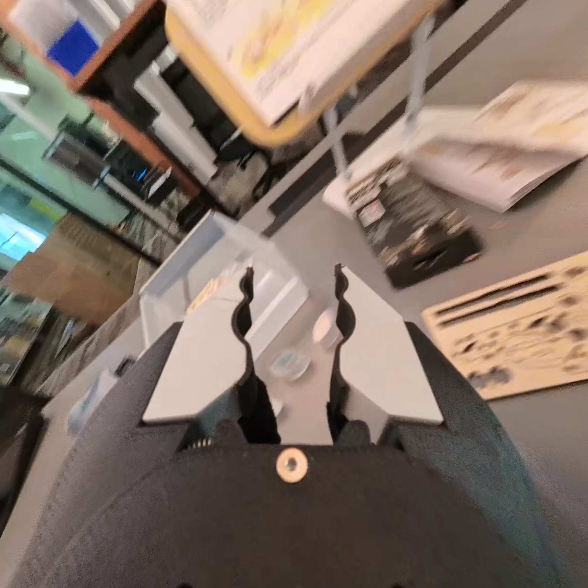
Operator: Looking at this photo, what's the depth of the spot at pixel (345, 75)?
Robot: 0.273 metres
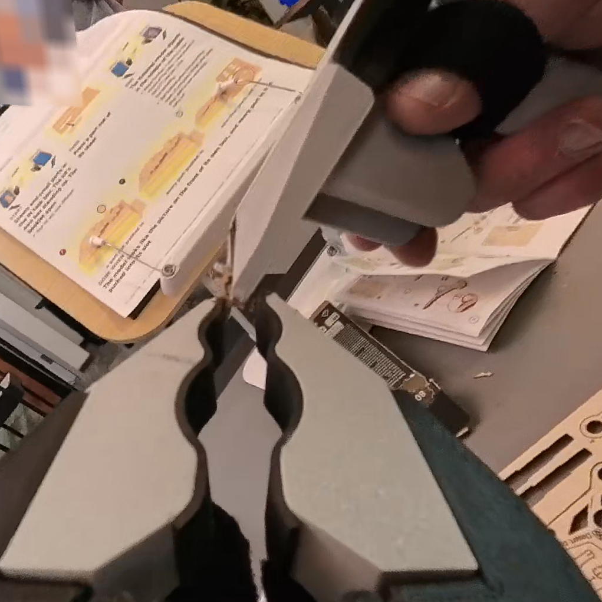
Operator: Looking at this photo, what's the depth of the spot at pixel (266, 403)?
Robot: 0.108 metres
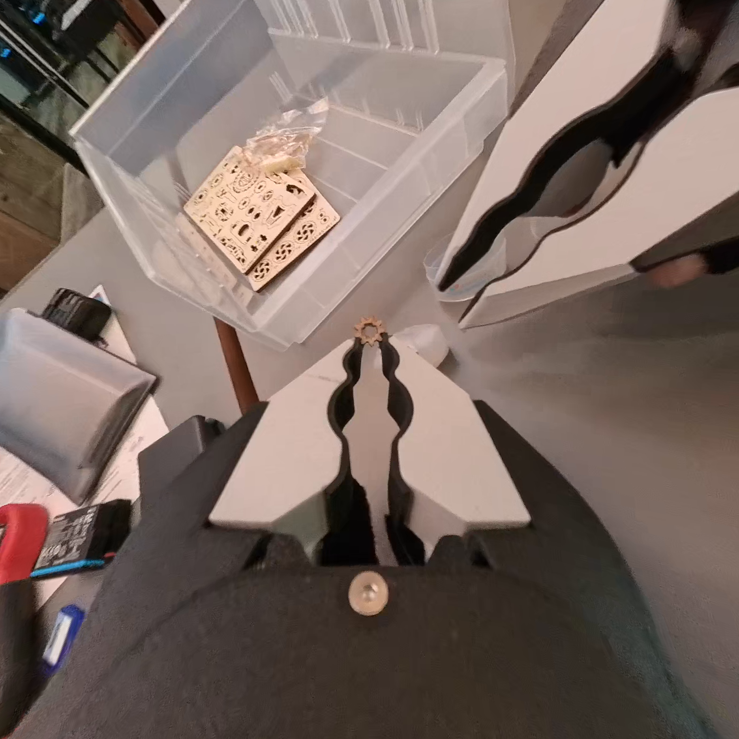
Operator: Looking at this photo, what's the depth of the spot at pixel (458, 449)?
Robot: 0.079 metres
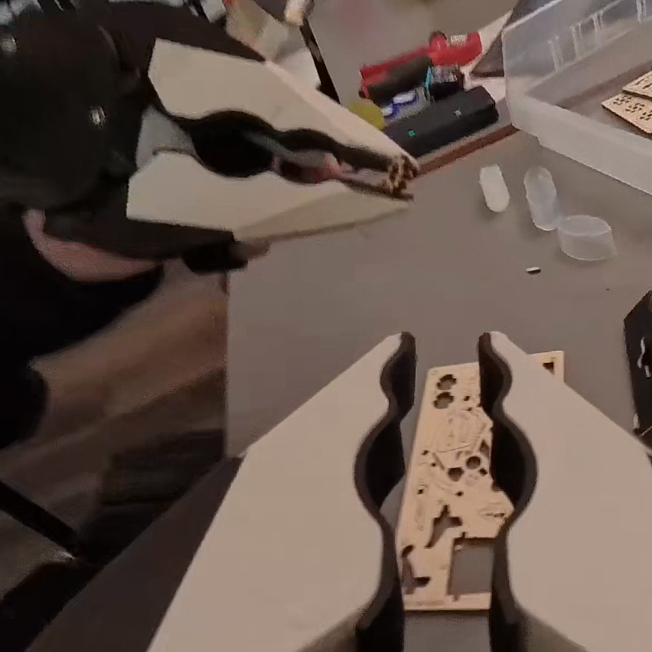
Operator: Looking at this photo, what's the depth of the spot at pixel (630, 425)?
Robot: 0.298 metres
